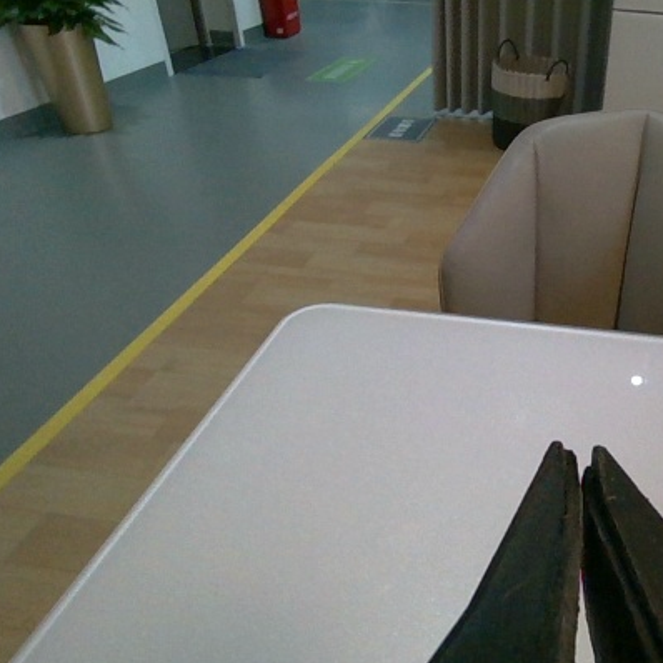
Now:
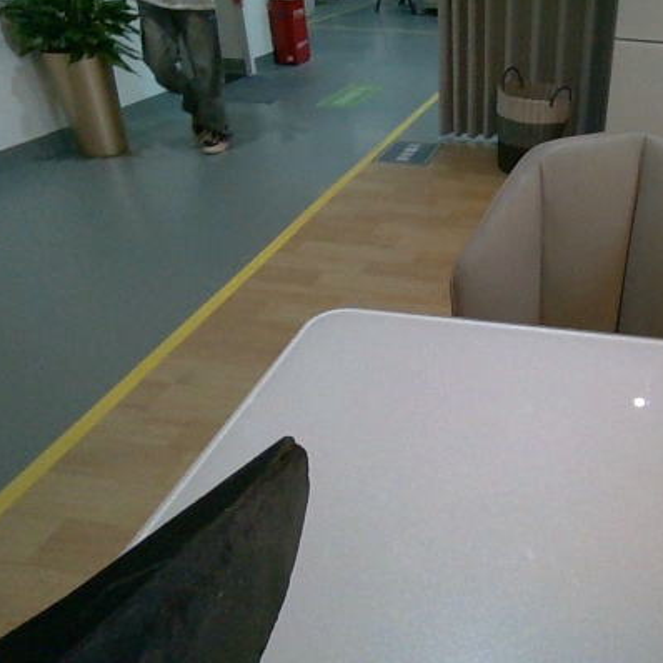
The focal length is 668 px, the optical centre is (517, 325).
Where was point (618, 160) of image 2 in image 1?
[618, 141]
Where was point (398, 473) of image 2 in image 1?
[379, 492]
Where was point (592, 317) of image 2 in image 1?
[590, 309]
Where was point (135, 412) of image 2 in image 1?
[119, 401]
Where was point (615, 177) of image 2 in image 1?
[615, 160]
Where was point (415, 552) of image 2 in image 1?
[395, 585]
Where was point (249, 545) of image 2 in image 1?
on the gripper
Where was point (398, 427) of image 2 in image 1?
[380, 438]
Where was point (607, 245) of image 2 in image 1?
[606, 233]
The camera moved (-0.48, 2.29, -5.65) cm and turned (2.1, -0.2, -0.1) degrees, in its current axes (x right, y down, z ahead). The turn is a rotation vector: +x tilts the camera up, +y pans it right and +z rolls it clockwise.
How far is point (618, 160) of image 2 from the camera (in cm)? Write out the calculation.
Same point in image 1: (618, 141)
Lens distortion: small
Corrected for the turn = (618, 141) rotated by (-2.1, 0.2, 0.1) degrees = (620, 167)
Disparity in y = 167 - 160 = 7 px, too small to triangulate
Depth by eye ≈ 87.9 cm
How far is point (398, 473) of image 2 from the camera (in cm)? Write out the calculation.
Same point in image 1: (379, 492)
Lens distortion: small
Corrected for the turn = (379, 492) rotated by (-2.1, 0.2, 0.1) degrees = (380, 518)
Disparity in y = 518 - 473 = 45 px
Pixels from centre = 518 - 325 = 193 px
Depth = (focal length · move down - pixels from centre · move ahead) / disparity = (668 · 2.29 - 193 · (-5.65)) / 45 = (1529.72 - (-1090.45)) / 45 = 2620.17 / 45 = 58.2 cm
